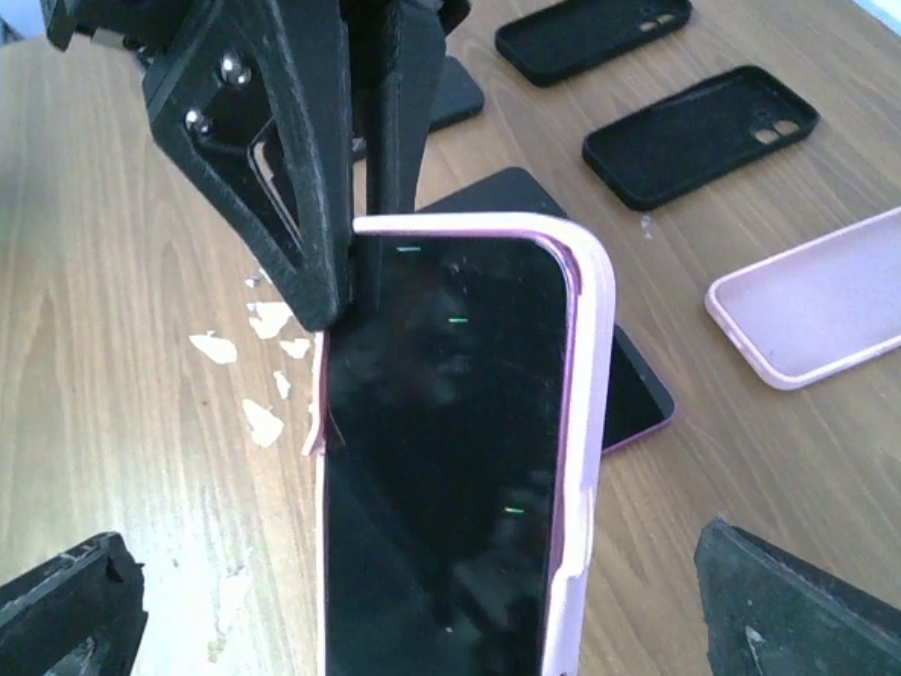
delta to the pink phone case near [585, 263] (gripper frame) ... Right 0.029m / up 0.041m / forward 0.029m
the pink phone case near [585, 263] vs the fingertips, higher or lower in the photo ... Higher
